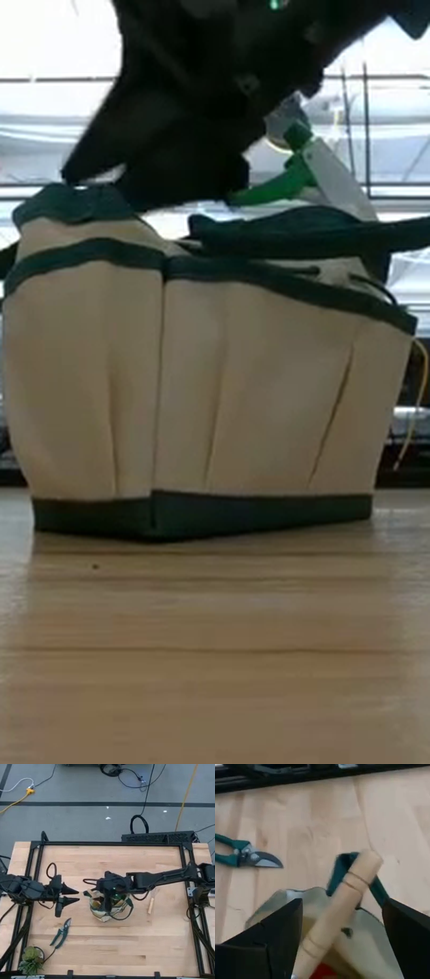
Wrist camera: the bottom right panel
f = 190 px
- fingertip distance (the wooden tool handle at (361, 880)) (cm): 2.3
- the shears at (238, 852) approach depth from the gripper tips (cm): 21.9
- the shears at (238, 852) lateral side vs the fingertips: left
